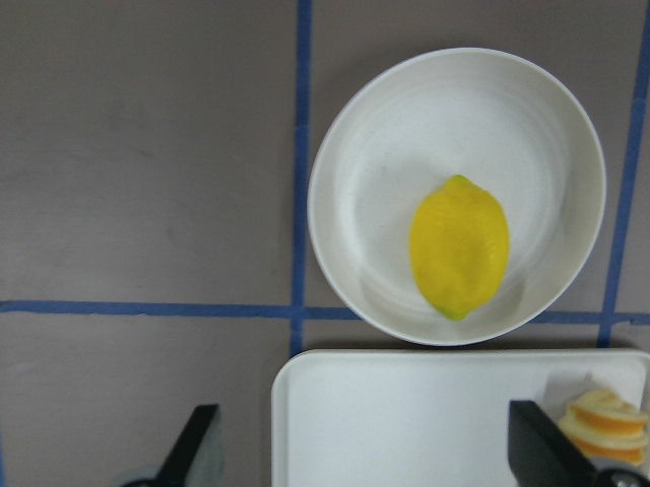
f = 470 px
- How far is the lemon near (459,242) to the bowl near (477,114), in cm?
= 9.8
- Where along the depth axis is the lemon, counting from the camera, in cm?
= 28.9
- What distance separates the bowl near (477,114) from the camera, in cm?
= 32.4
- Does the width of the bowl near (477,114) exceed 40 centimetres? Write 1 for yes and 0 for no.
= 0
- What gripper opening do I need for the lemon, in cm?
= 7.2
